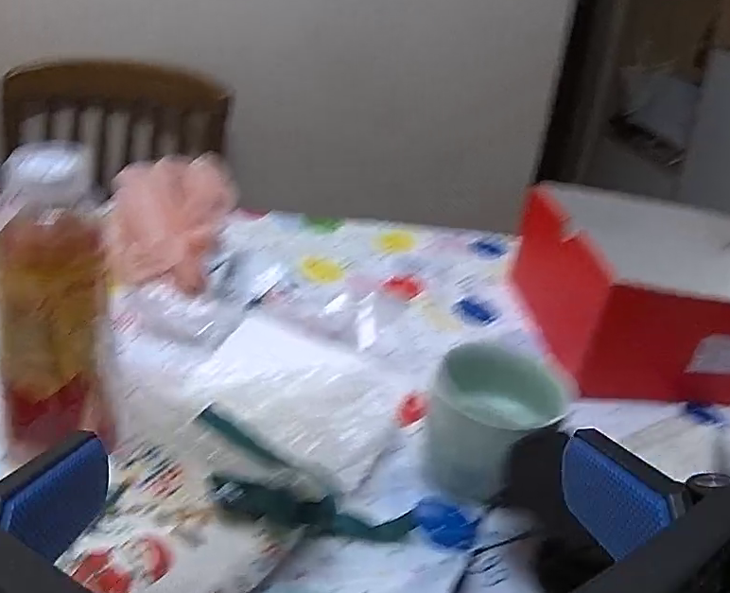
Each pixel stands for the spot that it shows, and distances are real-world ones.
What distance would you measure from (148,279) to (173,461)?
22.6 cm

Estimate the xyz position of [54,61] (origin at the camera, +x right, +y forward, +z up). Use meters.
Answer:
(-0.583, 1.195, 0.441)

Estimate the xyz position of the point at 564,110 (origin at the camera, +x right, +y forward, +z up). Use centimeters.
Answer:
(97.8, 329.8, 90.1)

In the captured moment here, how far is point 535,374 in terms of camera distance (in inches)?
18.16

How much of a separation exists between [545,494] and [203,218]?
36.3cm

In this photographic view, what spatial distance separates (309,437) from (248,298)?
0.183 metres

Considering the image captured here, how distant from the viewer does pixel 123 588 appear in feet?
0.913

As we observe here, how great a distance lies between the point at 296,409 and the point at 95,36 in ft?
3.487

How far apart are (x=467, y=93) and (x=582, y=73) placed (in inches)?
80.47

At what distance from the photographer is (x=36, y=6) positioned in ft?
3.730

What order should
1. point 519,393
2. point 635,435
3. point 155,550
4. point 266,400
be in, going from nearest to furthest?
point 155,550 → point 266,400 → point 519,393 → point 635,435

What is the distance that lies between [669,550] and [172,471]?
308 mm

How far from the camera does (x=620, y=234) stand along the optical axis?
0.715 meters

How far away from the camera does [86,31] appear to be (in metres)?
1.190

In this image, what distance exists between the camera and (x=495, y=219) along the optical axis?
1.638 meters

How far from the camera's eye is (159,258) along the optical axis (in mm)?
540

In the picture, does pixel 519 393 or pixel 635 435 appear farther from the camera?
pixel 635 435

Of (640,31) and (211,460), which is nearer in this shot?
(211,460)

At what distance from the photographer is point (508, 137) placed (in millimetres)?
1542

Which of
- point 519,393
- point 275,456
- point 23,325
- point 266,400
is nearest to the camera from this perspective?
point 23,325

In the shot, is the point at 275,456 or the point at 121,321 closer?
the point at 275,456

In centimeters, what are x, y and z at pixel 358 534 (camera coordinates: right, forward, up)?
(-0.3, 38.9, -13.6)

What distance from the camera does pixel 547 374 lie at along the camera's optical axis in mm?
454
